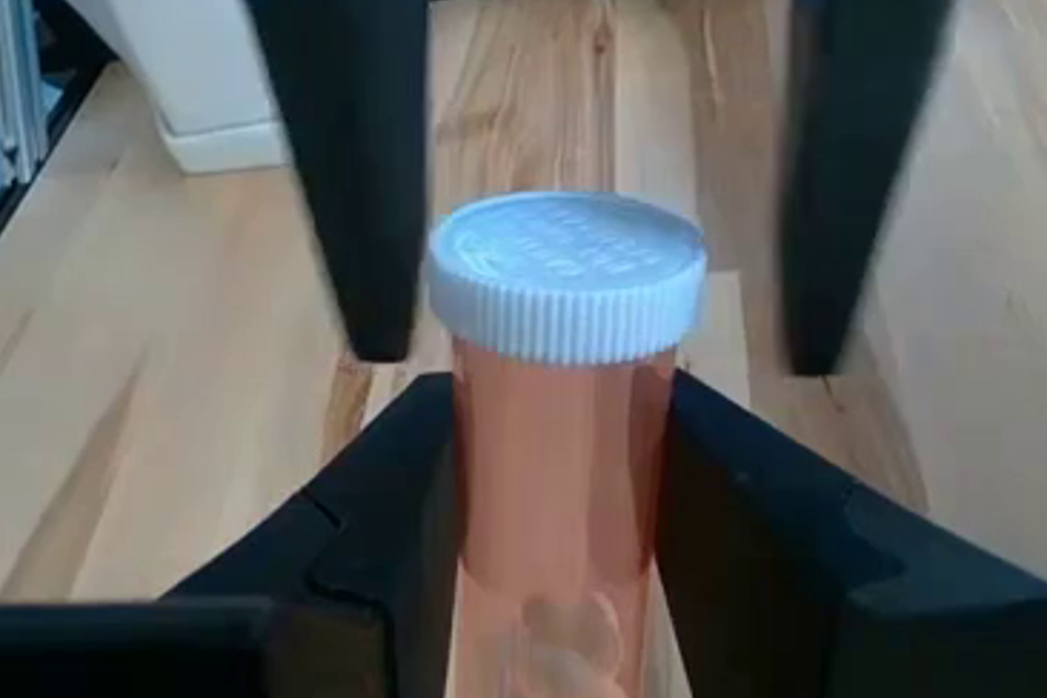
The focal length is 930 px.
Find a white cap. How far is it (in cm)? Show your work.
Location: (562, 267)
Edges: (427, 278), (702, 278)
Span in pixels = 702 − 427 = 275 px
Real span ≈ 2.6 cm
Depth = focal length × real span ÷ span in pixels = 930 × 2.6 ÷ 275 = 8.8 cm
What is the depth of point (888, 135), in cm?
8.5
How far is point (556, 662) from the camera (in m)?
0.096
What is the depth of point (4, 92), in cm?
51.2
